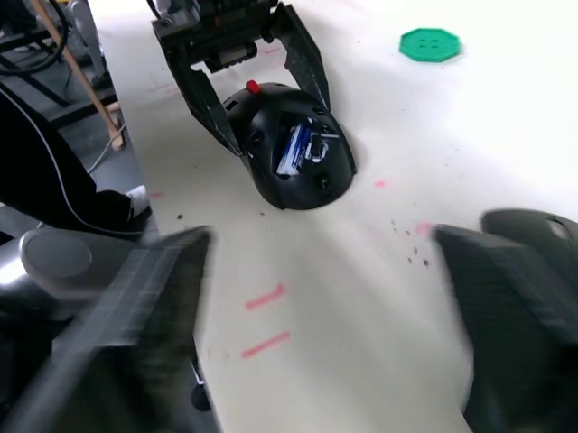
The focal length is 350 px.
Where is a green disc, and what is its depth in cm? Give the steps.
Location: (438, 45)
Edge pixels: (400, 43), (460, 46)
Size in the image = √((460 - 400)² + (46 - 43)²) = 60 px
Real size ≈ 4.5 cm
Distance = focal length · real size / size in the image = 350 · 4.5 / 60 = 26.2 cm
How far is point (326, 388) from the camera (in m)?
0.139
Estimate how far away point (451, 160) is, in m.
0.204
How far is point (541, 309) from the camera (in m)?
0.060
